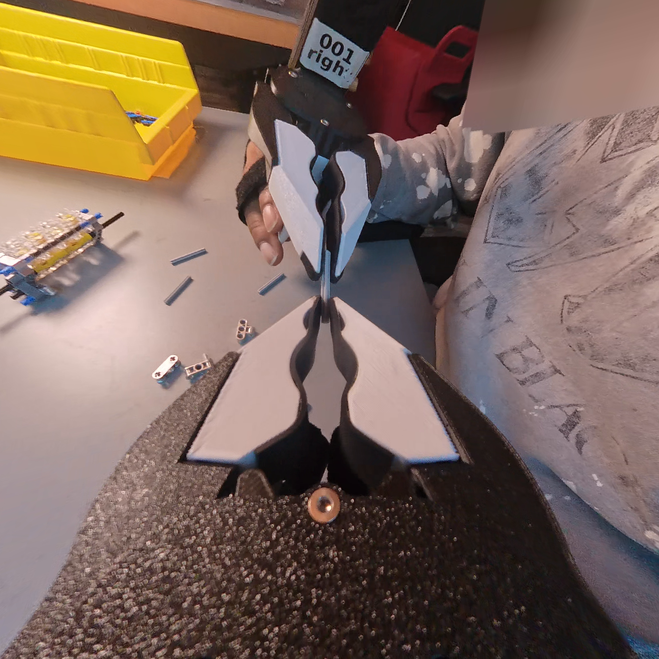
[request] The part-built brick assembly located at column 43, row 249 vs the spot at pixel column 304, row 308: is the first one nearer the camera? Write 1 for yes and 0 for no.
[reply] 0
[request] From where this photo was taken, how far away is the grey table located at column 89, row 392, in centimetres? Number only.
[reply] 21.2
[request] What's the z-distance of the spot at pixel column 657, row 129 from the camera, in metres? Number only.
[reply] 0.153
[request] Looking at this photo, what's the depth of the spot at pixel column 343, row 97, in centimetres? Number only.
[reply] 20.5
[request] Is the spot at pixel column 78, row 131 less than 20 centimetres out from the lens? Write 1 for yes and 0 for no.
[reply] 0
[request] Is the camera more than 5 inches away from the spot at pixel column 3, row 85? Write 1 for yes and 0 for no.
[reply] 1
